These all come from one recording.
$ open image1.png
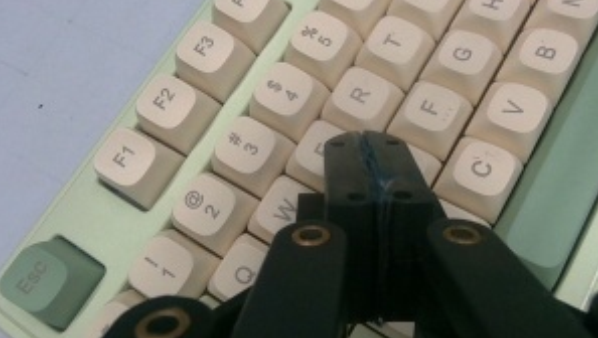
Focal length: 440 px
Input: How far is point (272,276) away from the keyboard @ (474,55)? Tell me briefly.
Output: About 0.086 m apart.
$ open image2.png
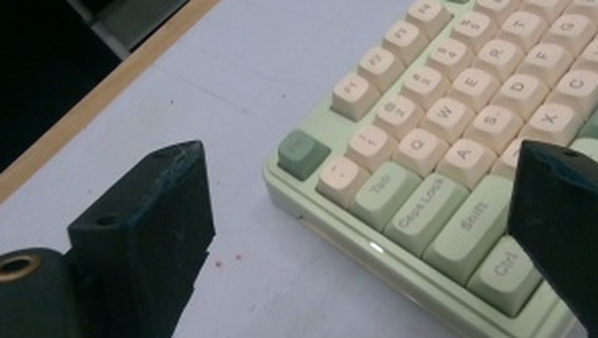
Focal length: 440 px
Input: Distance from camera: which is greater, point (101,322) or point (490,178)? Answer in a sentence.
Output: That's point (490,178).
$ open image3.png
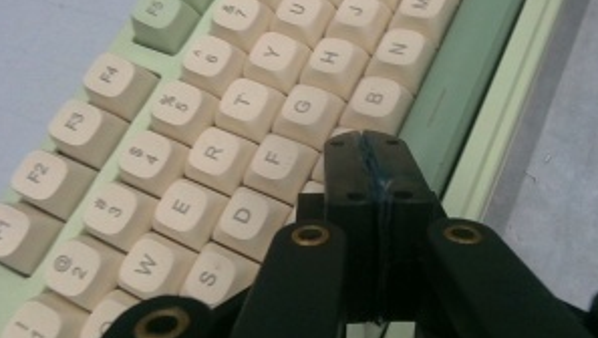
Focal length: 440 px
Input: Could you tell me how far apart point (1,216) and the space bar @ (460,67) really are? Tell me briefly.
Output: Best guess: 0.142 m.
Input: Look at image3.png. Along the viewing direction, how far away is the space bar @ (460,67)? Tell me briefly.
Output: 0.126 m, roughly.
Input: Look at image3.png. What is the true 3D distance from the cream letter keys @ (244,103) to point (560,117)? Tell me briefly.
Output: 0.104 m
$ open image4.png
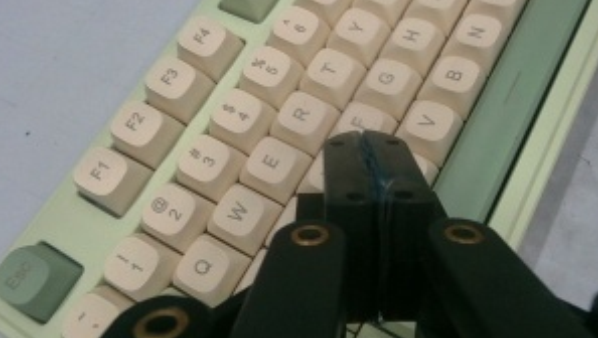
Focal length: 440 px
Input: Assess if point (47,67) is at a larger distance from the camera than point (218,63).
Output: yep
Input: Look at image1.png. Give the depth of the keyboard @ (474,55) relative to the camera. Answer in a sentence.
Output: That's 0.116 m.
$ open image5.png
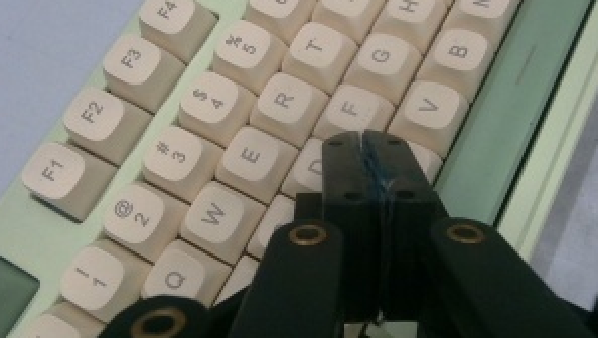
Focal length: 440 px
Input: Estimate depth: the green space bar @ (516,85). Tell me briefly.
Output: Maybe 0.114 m.
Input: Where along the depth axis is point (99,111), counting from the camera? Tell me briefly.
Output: Roughly 0.129 m from the viewpoint.
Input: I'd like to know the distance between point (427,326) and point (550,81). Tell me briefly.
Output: Best guess: 0.080 m.
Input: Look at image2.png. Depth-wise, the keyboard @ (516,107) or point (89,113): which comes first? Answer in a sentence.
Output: The nearer one is the keyboard @ (516,107).
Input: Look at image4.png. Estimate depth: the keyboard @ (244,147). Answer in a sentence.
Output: Its depth is about 0.145 m.
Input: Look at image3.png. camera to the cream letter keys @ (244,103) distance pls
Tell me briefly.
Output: 0.139 m, roughly.
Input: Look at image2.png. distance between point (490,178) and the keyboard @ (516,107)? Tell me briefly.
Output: Roughly 0.035 m.
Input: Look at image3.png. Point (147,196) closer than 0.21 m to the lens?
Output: yep
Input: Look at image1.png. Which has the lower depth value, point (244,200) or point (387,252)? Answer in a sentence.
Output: The nearer one is point (387,252).
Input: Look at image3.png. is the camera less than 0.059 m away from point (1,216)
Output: nope
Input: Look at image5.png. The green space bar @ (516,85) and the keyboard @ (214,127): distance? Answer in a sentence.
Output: They're about 0.083 m apart.
